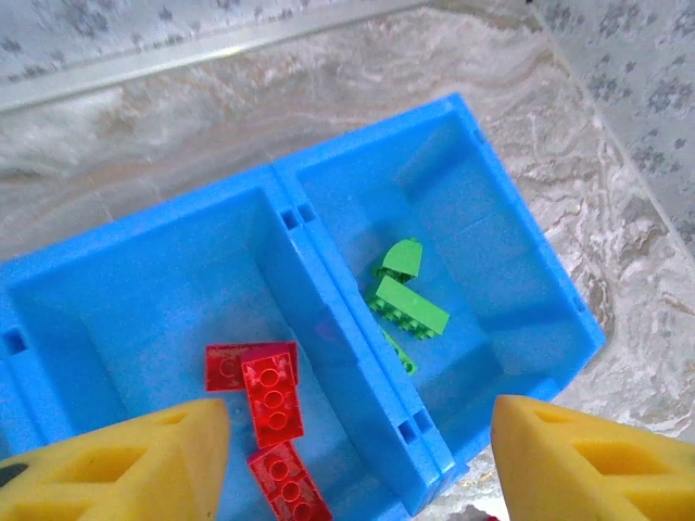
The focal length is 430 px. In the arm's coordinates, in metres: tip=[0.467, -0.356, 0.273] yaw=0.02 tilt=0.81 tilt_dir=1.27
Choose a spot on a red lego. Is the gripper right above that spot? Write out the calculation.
Red lego: pixel (288, 487)
Spot straight below the gripper: (262, 405)
Offset right in the image ≈ 0.022 m
Offset up in the image ≈ -0.053 m
Image right, in the arm's axes = (cos(yaw), sin(yaw)) = (cos(0.02), sin(0.02)) = (1.000, 0.020)
Image up, in the arm's axes = (-sin(yaw), cos(yaw)) = (-0.020, 1.000)
Move = offset right × image right + offset up × image up = 0.022 × (1.000, 0.020) + (-0.053) × (-0.020, 1.000) = (0.023, -0.053) m
New position = tip + move = (0.467, -0.356) + (0.023, -0.053) = (0.490, -0.409) m
Distance to move = √(0.023² + (-0.053)²) = 0.058 m
Lined up (within 0.02 m)? 0.058 ≥ 0.02, so no
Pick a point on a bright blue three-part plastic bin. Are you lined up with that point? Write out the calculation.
Bright blue three-part plastic bin: pixel (262, 255)
Spot straight below the gripper: (262, 405)
Offset right in the image ≈ -0.007 m
Offset up in the image ≈ 0.103 m
Image right, in the arm's axes = (cos(yaw), sin(yaw)) = (cos(0.02), sin(0.02)) = (1.000, 0.020)
Image up, in the arm's axes = (-sin(yaw), cos(yaw)) = (-0.020, 1.000)
Move = offset right × image right + offset up × image up = -0.007 × (1.000, 0.020) + 0.103 × (-0.020, 1.000) = (-0.009, 0.103) m
New position = tip + move = (0.467, -0.356) + (-0.009, 0.103) = (0.458, -0.253) m
Distance to move = √((-0.009)² + 0.103²) = 0.103 m
Lined up (within 0.02 m)? 0.103 ≥ 0.02, so no
